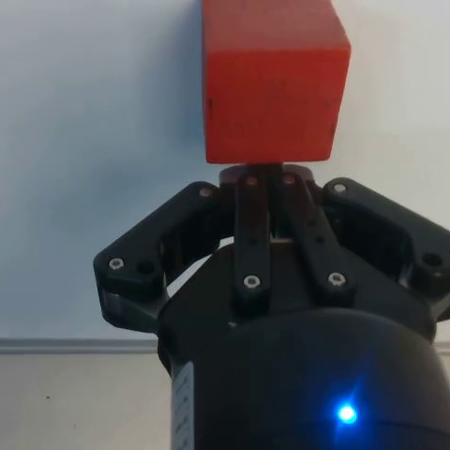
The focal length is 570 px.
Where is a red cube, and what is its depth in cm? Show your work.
Pixel: (274, 81)
Edges: (203, 82), (345, 82)
Apparent size = 345 - 203 = 142 px
Real size: about 4.4 cm
Depth = focal length * real size / apparent size = 570 * 4.4 / 142 = 17.7 cm
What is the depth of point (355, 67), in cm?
25.9
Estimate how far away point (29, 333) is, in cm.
39.8
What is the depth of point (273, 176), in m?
0.192
